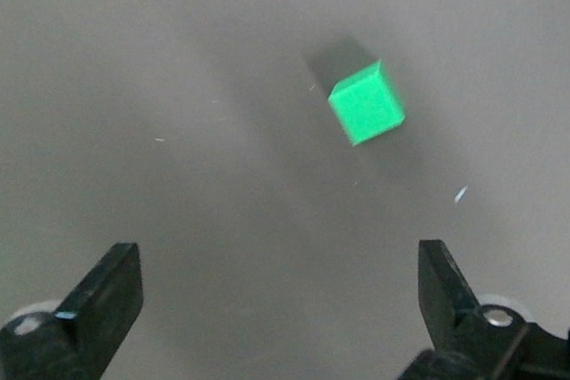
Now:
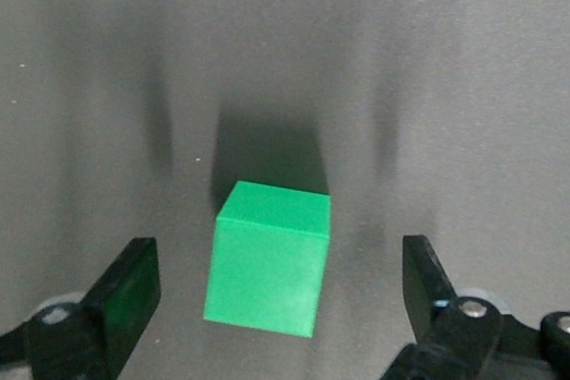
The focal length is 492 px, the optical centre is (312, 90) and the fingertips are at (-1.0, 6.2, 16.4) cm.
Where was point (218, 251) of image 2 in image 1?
[343, 116]
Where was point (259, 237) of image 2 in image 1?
[361, 90]
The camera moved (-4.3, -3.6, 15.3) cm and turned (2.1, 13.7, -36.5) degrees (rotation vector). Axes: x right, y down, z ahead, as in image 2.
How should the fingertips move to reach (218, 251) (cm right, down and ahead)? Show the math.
In image 1: (343, 116)
Lens distortion: small
Corrected for the turn = (343, 116) rotated by (-2.1, -13.7, 36.5) degrees = (204, 110)
Disparity in y = 110 - 251 = -141 px
Pixels from centre = 110 - 90 = 20 px
Depth = (focal length · move down - pixels from centre · move ahead) / disparity = (492 · (-3.6) - 20 · 15.3) / (-141) = (-1771.2 - 306) / (-141) = -2077.2 / (-141) = 14.7 cm
Right of the camera = (x - centre x) · depth / focal length = (218 - 312) · 14.7 / 492 = -2.8 cm
Down from the camera = (y - centre y) · depth / focal length = (251 - 90) · 14.7 / 492 = 4.8 cm
From the fingertips = (right, down, depth) - fingertips = (-2.8, 4.8, 14.7) - (-1.0, 6.2, 16.4) = (-1.8, -1.4, -1.7) cm
Between the fingers? maybe
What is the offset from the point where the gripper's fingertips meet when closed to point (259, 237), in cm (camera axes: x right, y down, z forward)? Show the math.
In image 1: (361, 90)
Lens distortion: small
Corrected for the turn = (361, 90) rotated by (-2.1, -13.7, 36.5) degrees = (235, 100)
Disparity in y = 100 - 237 = -137 px
Pixels from centre = 100 - 90 = 10 px
Depth = (focal length · move down - pixels from centre · move ahead) / disparity = (492 · (-3.6) - 10 · 15.3) / (-137) = (-1771.2 - 153) / (-137) = -1924.2 / (-137) = 14.0 cm
Right of the camera = (x - centre x) · depth / focal length = (259 - 312) · 14.0 / 492 = -1.5 cm
Down from the camera = (y - centre y) · depth / focal length = (237 - 90) · 14.0 / 492 = 4.2 cm
From the fingertips = (right, down, depth) - fingertips = (-1.5, 4.2, 14.0) - (-1.0, 6.2, 16.4) = (-0.5, -2.0, -2.4) cm
Between the fingers? no
